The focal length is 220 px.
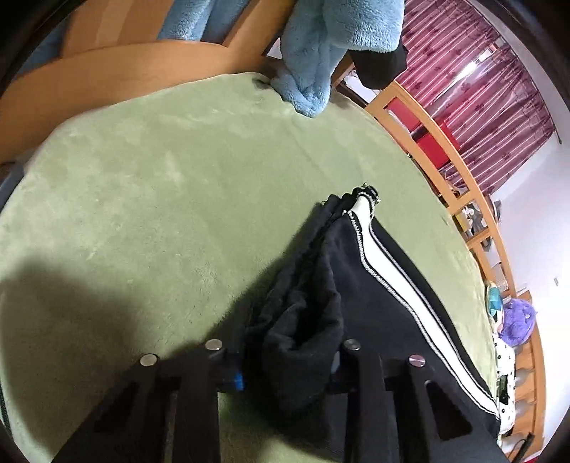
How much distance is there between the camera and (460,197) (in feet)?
2.721

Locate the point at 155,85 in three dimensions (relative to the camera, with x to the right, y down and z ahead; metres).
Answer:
(-0.148, -0.191, 0.171)

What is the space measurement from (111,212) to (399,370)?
0.162 meters

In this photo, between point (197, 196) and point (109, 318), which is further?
point (197, 196)

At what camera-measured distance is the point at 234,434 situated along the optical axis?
7.8cm

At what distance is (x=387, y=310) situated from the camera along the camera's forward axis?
183 mm

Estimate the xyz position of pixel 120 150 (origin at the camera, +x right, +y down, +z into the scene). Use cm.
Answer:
(-11.3, -6.8, 11.2)

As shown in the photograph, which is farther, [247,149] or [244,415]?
[247,149]

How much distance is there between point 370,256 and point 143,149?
213 mm

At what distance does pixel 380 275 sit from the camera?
0.194 m

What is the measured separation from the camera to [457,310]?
38.2 centimetres

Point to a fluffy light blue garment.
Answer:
[331,46]

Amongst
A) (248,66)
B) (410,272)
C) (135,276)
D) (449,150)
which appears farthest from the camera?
(449,150)

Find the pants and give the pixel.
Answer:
[303,338]

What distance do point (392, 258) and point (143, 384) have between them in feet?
0.782

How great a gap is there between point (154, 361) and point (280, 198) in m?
0.157

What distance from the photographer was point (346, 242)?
17.7cm

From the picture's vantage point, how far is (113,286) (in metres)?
0.082

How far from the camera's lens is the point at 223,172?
0.164 m
